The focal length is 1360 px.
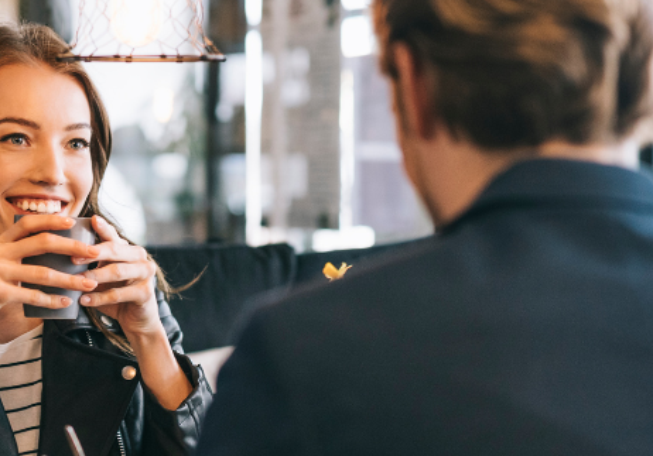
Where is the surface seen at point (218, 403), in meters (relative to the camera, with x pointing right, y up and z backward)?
(-0.06, -0.09, -0.72)

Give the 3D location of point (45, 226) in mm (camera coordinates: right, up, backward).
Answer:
(-301, 2, -1450)

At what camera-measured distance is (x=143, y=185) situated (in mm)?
3815

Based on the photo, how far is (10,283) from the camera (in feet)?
4.68

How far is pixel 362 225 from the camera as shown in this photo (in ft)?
13.9

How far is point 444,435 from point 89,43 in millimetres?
1692

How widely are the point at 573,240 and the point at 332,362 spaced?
0.52ft

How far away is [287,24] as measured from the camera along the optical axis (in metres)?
4.11

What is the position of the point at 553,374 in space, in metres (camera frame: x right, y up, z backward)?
(0.12, -0.08, -0.70)

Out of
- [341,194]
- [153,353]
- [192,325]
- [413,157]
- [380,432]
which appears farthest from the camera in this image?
[341,194]

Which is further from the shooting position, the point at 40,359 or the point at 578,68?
the point at 40,359

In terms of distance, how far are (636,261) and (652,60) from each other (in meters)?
0.15

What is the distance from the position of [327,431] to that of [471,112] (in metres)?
0.22

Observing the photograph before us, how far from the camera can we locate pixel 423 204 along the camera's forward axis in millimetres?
871

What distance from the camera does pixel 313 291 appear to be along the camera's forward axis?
0.73m

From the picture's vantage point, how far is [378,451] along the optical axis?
0.68 m

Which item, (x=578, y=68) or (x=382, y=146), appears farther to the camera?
(x=382, y=146)

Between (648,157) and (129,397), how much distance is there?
2.50 meters

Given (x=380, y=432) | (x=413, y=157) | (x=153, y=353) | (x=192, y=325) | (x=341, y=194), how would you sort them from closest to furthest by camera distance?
(x=380, y=432) → (x=413, y=157) → (x=153, y=353) → (x=192, y=325) → (x=341, y=194)

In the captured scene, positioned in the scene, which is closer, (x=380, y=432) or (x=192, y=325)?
(x=380, y=432)

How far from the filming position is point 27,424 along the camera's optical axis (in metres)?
1.71

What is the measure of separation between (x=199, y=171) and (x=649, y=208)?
3125 millimetres

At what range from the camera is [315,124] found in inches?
163
